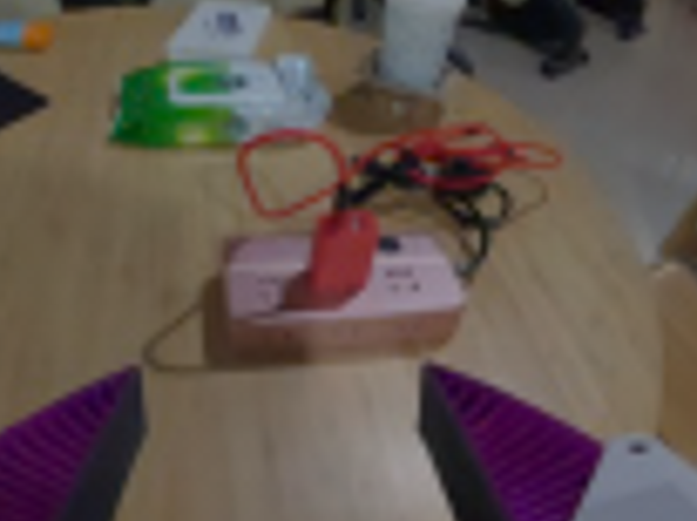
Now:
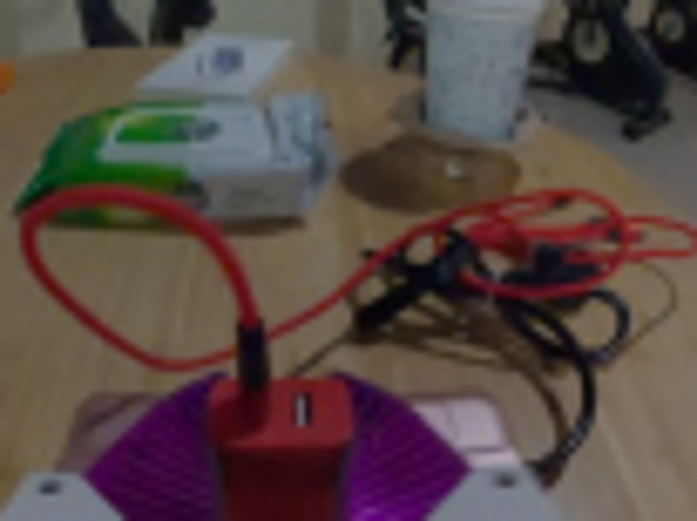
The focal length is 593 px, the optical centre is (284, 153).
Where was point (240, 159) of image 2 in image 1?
[266, 102]
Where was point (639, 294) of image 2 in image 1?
[520, 190]
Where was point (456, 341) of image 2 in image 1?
[407, 211]
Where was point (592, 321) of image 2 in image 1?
[488, 202]
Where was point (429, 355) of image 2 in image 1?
[392, 218]
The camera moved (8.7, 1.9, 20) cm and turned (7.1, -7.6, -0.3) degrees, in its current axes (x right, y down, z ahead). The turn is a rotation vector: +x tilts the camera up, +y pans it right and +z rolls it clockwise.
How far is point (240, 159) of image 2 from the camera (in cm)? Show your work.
Match in image 1: (266, 102)
Lens distortion: small
Without the rotation = (266, 102) rotated by (-7.1, 7.6, 0.3) degrees = (345, 176)
Shift in x = 345 - 240 = 105 px
Pixels from centre = 345 - 284 = 61 px
Depth = (focal length × move right - pixels from centre × move ahead) / shift = (593 × 8.7 - 61 × 20) / 105 = (5159.1 - 1220) / 105 = 3939.1 / 105 = 37.5 cm
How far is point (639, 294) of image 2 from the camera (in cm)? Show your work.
Match in image 1: (520, 190)
Lens distortion: too large to triangulate
Depth ≈ 30.7 cm
